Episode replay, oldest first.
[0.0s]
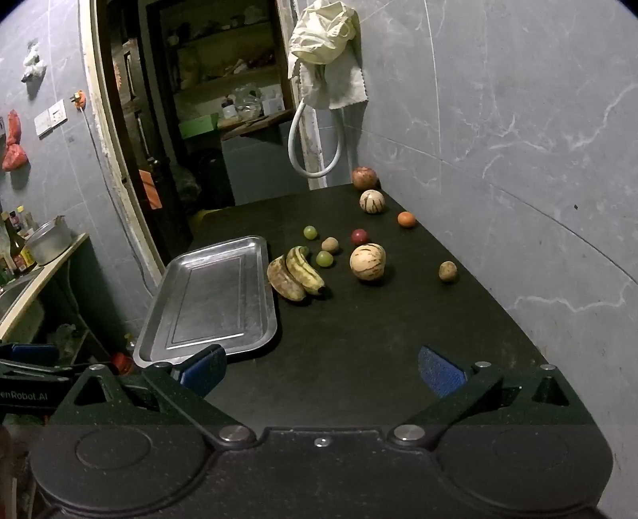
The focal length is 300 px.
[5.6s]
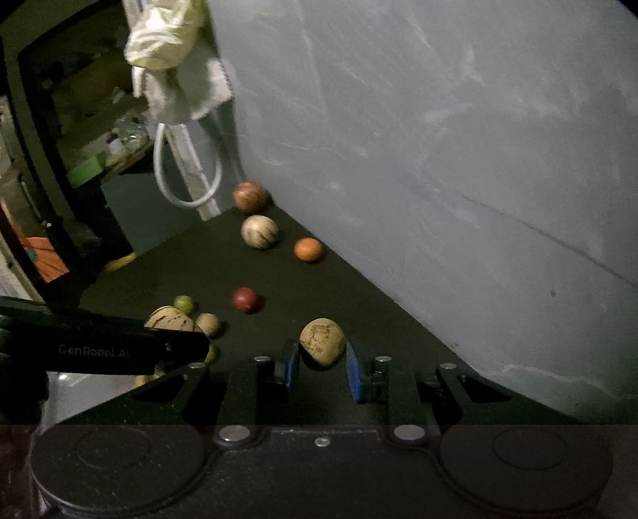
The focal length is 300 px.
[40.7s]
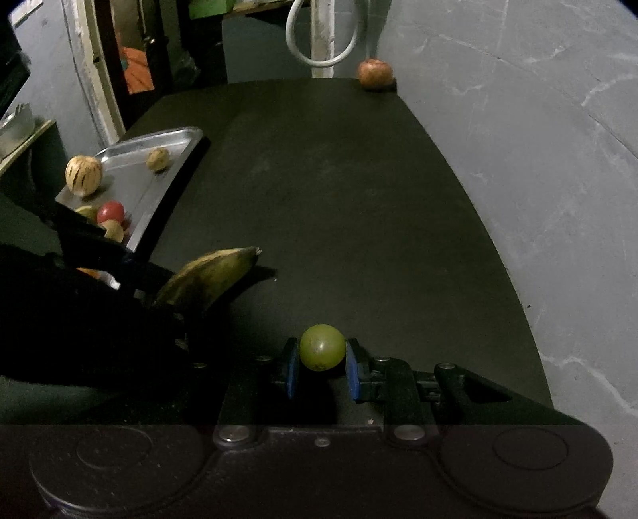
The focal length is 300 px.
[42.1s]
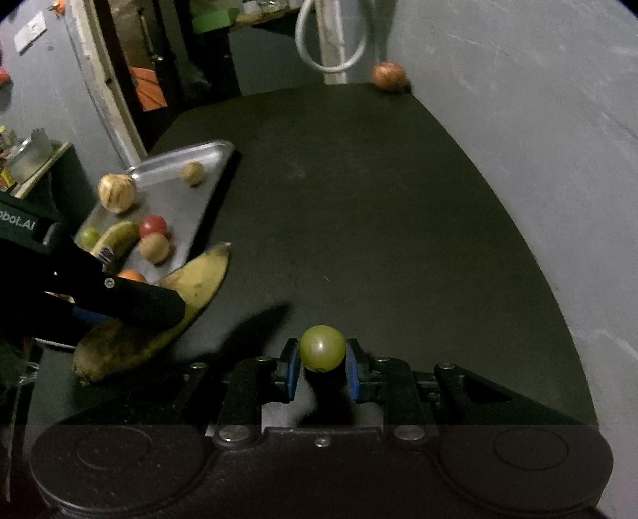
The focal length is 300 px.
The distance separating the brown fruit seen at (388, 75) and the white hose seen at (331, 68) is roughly 266 millimeters.
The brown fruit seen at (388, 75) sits 438 millimeters from the camera.
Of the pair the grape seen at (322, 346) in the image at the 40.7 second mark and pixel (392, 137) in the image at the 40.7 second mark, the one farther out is pixel (392, 137) in the image at the 40.7 second mark.
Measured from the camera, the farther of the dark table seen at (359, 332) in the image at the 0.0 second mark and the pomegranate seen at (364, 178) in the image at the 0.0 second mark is the pomegranate.
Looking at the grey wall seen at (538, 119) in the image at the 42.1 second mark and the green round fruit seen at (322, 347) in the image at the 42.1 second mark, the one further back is the grey wall.
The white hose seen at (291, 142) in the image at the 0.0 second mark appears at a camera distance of 834 millimeters.
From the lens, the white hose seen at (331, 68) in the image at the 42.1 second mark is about 623 millimeters away.
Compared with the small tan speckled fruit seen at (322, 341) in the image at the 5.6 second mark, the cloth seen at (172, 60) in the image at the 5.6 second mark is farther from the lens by 271 millimeters.
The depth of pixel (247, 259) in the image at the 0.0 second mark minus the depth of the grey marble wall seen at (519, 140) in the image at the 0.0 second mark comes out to 289 millimeters.
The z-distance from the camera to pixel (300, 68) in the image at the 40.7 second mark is 997 millimeters.
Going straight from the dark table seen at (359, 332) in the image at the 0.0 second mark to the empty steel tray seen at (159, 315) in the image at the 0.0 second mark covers 315 millimeters.
